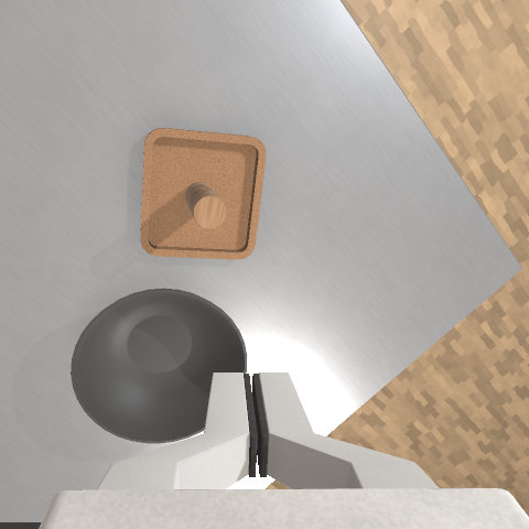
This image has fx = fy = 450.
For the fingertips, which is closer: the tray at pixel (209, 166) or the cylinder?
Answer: Between the tray and the cylinder, my fingertips are closest to the cylinder.
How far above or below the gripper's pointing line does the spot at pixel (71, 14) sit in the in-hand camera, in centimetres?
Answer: Viewed through the wrist-mounted camera, the spot at pixel (71, 14) is displaced vertically from the gripper's boresight by 15.1 cm up.
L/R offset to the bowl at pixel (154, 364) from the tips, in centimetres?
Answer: The side offset from the fingertips to the bowl works out to 8.0 cm to the left.
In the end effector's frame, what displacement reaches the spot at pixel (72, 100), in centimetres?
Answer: To touch the spot at pixel (72, 100), the robot must shift its gripper 14.4 cm to the left, 7.9 cm up and 34.7 cm forward.
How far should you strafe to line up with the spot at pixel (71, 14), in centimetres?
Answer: The arm's lateral step to align the jaws with the spot at pixel (71, 14) is 13.8 cm to the left.
